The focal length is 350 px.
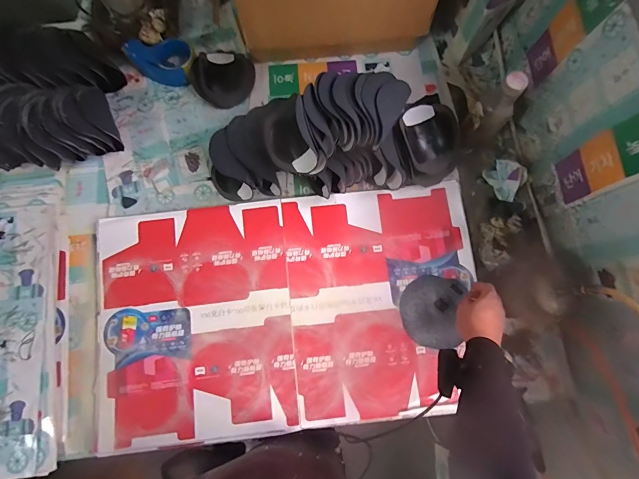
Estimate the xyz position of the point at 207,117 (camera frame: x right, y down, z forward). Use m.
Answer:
(-0.277, -0.303, 0.856)

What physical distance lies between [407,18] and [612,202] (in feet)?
1.741

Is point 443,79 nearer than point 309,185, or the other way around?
point 309,185

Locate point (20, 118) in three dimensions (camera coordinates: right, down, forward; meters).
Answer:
(-0.629, -0.254, 0.727)

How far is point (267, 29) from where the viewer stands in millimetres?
743

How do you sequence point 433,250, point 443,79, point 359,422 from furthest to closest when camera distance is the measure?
point 443,79
point 433,250
point 359,422

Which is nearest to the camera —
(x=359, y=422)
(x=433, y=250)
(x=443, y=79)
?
(x=359, y=422)

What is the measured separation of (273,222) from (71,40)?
2.006 ft

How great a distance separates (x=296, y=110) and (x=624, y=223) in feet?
1.893

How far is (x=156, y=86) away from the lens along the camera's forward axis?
2.792ft

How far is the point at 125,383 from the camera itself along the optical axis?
69.3 centimetres

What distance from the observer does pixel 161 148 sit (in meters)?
0.815

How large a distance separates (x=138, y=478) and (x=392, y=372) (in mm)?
1086

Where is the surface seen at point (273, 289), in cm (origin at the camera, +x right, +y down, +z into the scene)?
(-9.6, 10.6, 72.3)

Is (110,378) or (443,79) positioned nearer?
(110,378)

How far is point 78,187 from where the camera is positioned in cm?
80.6

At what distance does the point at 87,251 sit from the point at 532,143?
40.13 inches

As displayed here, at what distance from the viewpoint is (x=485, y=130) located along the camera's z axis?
749 millimetres

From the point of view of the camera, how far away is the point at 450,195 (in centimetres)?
77.3

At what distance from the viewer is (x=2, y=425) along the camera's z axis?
2.249 ft

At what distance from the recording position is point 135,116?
838 mm

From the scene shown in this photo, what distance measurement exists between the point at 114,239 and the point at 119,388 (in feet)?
1.000

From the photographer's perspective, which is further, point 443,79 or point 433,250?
point 443,79
